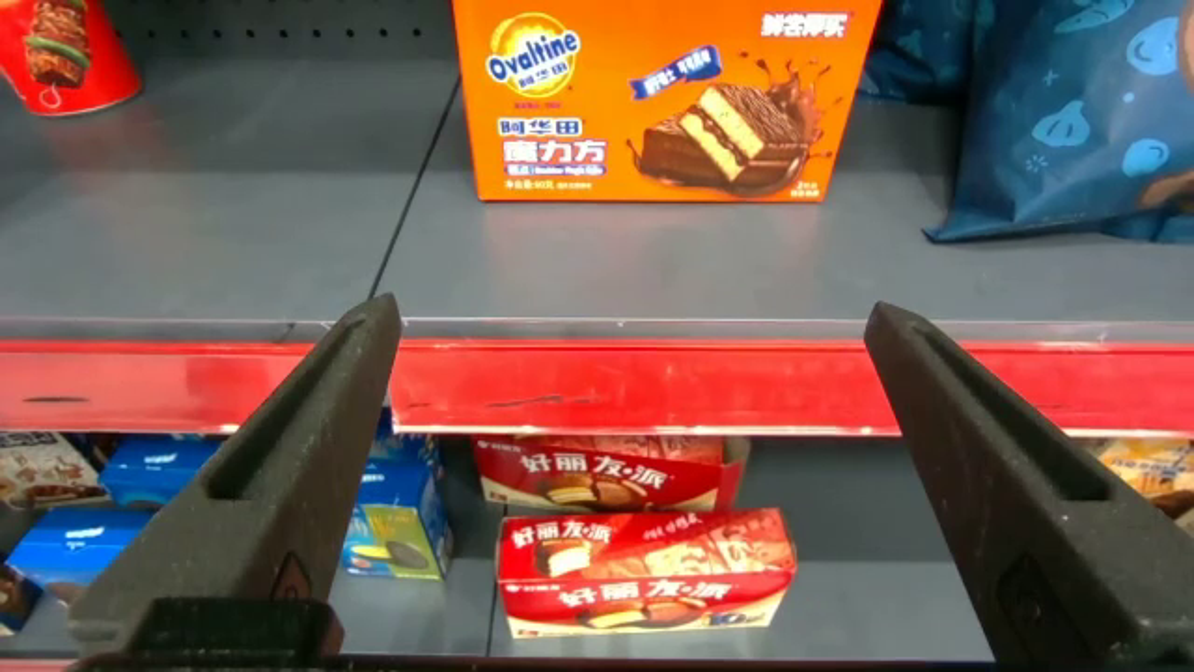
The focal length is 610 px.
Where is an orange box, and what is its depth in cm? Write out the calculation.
Pixel: (665, 94)
Edge pixels: (463, 101), (851, 101)
Size in pixels = 851 - 463 = 388 px
Real size ≈ 17.4 cm
Depth = focal length × real size / size in pixels = 610 × 17.4 / 388 = 27.4 cm
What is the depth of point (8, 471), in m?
0.60
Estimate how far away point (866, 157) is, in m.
0.34
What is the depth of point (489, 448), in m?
0.58
